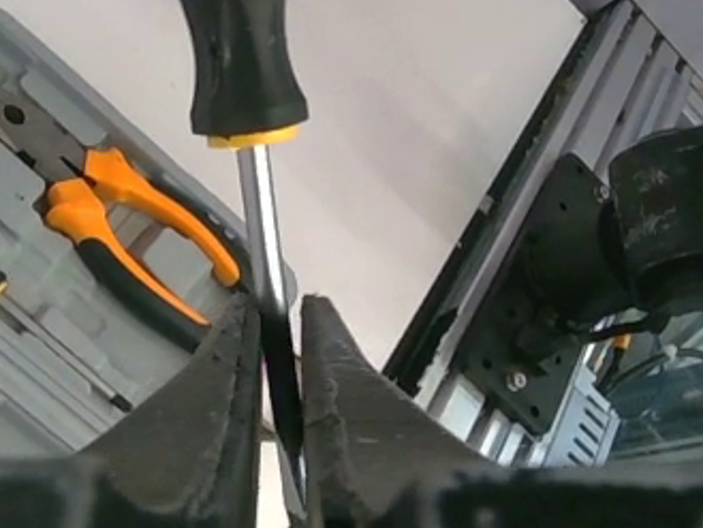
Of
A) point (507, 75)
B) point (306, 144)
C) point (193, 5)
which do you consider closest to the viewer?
point (193, 5)

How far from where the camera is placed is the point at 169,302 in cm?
36.3

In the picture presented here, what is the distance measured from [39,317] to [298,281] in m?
0.140

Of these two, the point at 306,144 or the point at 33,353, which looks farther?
the point at 306,144

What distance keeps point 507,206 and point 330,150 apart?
0.417ft

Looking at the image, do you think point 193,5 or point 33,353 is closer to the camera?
point 193,5

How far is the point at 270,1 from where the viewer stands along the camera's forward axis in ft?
0.385

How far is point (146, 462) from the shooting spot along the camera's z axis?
0.077 meters

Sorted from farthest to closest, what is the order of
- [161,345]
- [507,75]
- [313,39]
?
[507,75]
[313,39]
[161,345]

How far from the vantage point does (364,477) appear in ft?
0.240

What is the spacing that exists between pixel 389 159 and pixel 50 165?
213 millimetres

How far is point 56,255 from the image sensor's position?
35.0 centimetres

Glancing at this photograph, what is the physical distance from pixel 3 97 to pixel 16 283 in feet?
0.273

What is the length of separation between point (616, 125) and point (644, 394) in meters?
0.206

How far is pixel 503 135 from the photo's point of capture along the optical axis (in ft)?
1.856

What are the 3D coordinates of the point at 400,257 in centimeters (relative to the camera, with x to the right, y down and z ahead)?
(2.7, -0.4, 47.8)

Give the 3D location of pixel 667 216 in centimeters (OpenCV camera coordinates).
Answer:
(15.4, -2.4, 41.8)

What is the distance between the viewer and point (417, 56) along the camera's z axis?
54.4 centimetres

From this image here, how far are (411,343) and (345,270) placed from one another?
5.6 cm

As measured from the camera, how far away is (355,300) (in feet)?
1.475

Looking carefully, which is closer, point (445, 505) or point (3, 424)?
point (445, 505)

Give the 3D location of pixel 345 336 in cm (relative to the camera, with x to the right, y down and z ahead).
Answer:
(-0.1, 1.0, 12.3)

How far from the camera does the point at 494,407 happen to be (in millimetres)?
478
